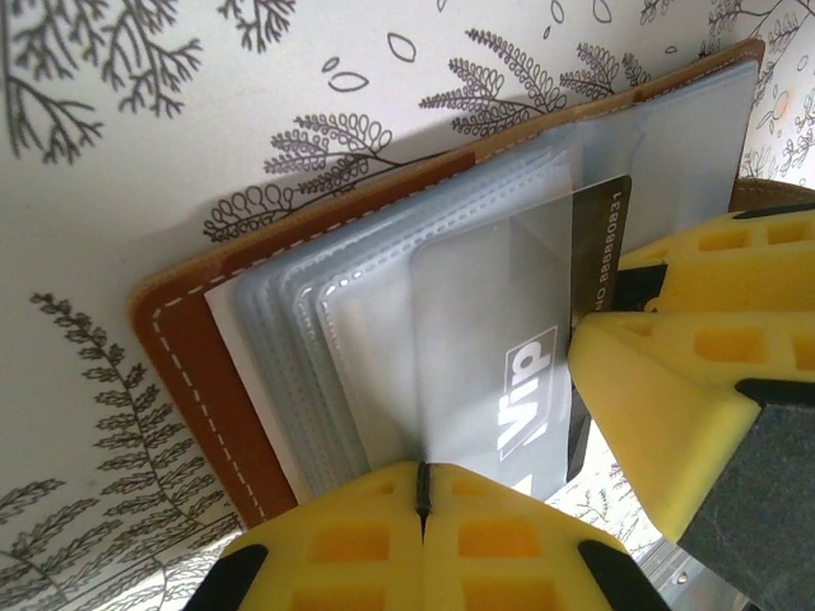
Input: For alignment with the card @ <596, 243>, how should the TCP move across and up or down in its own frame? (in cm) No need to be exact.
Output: right: 4 centimetres and up: 4 centimetres
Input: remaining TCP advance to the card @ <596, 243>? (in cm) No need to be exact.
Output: 3 centimetres
